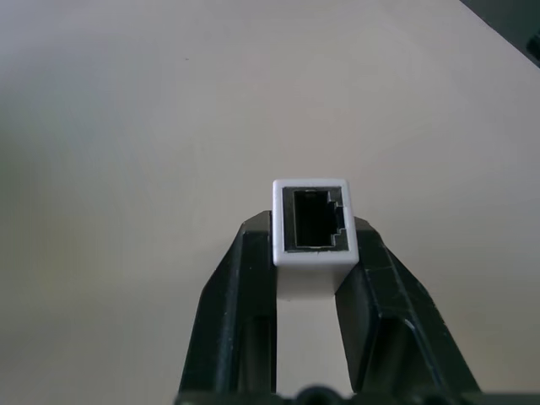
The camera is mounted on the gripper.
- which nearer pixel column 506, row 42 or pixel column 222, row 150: Pixel column 222, row 150.
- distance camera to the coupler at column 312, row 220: 0.079 m.
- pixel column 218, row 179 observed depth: 0.132 m.
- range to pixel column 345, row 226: 0.073 m.
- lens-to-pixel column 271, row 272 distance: 0.067 m.
